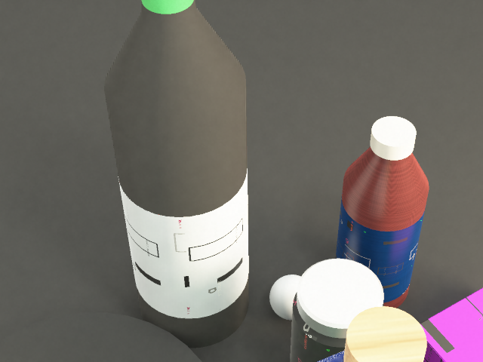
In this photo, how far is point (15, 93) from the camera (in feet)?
2.987

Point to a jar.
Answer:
(330, 307)

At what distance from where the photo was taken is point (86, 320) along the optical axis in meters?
0.698

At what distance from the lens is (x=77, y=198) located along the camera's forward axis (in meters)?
0.812

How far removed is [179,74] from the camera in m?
0.523

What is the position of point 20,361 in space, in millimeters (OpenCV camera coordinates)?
(-166, 136, 682)

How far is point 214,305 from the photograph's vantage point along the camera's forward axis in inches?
26.37

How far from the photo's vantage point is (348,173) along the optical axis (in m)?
0.655

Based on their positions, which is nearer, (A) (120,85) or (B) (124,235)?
(A) (120,85)

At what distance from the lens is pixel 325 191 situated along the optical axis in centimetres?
81.4

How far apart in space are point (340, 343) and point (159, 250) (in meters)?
0.137

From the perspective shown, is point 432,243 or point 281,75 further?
point 281,75

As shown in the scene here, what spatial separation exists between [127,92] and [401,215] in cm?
21.9

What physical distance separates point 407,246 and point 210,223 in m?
0.159

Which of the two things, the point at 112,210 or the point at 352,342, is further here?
the point at 112,210

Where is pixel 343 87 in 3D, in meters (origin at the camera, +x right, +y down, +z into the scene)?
(0.102, -0.094, 0.910)

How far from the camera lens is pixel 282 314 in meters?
0.703

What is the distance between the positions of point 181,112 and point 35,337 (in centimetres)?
25.6
